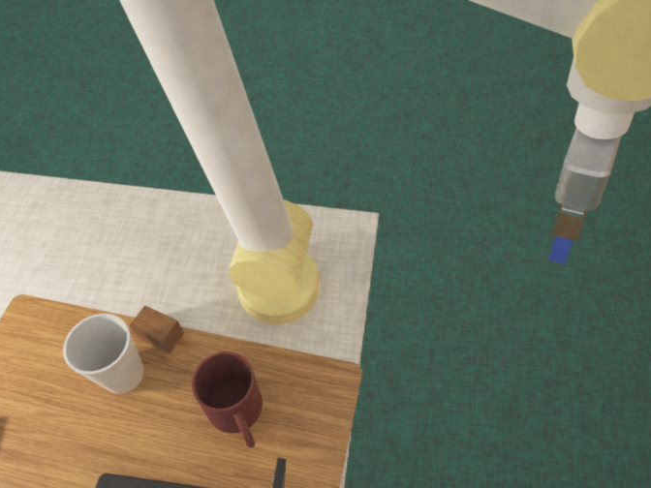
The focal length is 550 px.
Question: From where this photo was taken, how far away is the cup @ 102,350? Tell me briefly.
Answer: Roughly 73.1 cm from the viewpoint.

Question: How far does the block @ 157,329 lie from the point of view of this shot? Tell me briefly.
Answer: Its depth is about 74.1 cm.

Question: Which one's nearer, the surface at 104,253 or the mug @ 226,390? Tell me briefly.
Answer: That's the mug @ 226,390.

Question: 100 cm — is the surface at 297,259 closer than that to the camera?
Answer: Yes.

Question: Report the depth value at the surface at 131,353. Tell me briefly.
Answer: The depth is 68.1 cm.

Question: does the surface at 170,328 sit further than 100 cm away from the lens
Answer: No.

Question: Is the surface at 88,109 set back farther from the camera than the surface at 150,466?
Answer: Yes.

Question: Quick one: depth of the surface at 140,365? Tell me briefly.
Answer: I'd estimate 73.2 cm.

